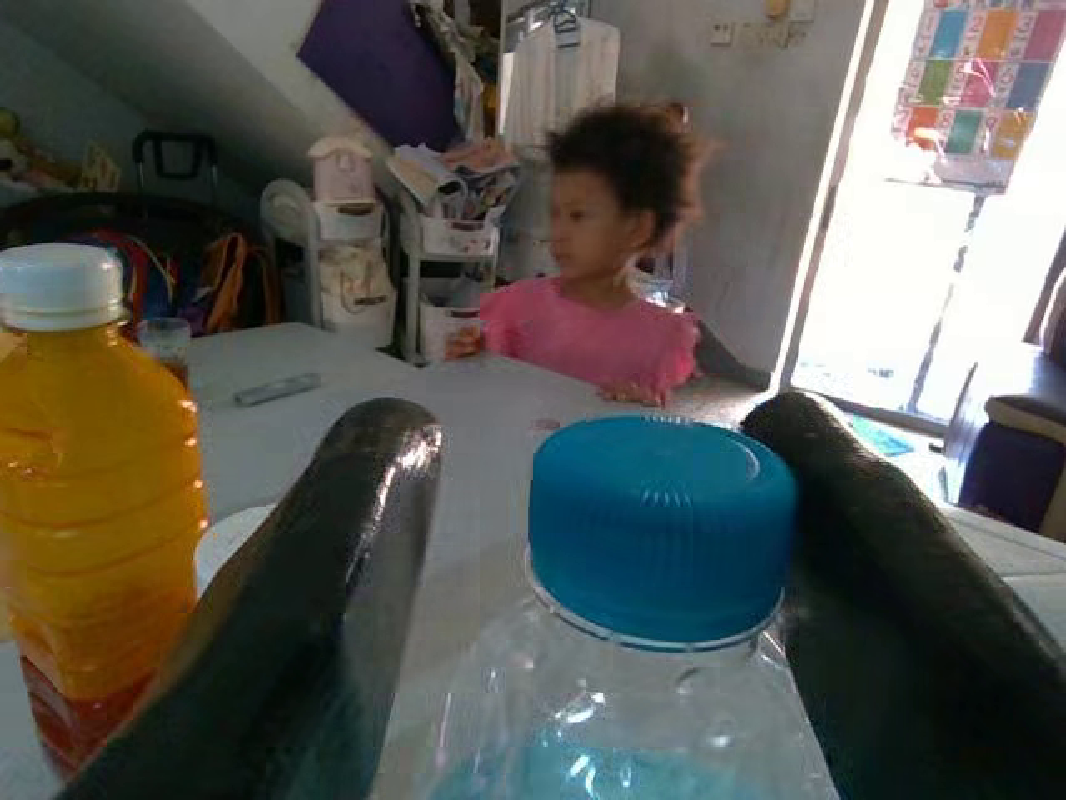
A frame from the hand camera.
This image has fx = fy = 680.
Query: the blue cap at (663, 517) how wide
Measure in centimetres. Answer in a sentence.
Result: The width of the blue cap at (663, 517) is 2.9 centimetres.
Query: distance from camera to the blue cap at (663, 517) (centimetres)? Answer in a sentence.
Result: The camera is separated from the blue cap at (663, 517) by 7.0 centimetres.
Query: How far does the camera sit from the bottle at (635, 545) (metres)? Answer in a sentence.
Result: From the viewpoint of this photo, the bottle at (635, 545) is 0.071 metres away.
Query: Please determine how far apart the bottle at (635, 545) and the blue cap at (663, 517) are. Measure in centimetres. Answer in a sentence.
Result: The distance from the bottle at (635, 545) to the blue cap at (663, 517) is 0.4 centimetres.
